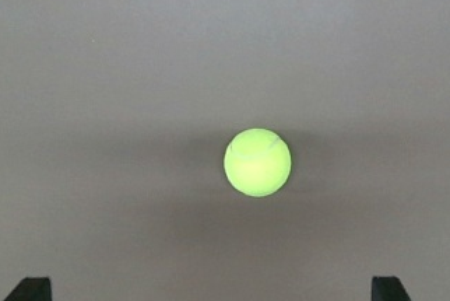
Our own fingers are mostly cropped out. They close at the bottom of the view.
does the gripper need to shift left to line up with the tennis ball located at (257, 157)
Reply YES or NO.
NO

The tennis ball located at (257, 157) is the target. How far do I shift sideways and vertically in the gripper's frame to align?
1.9 cm to the right; 3.5 cm down

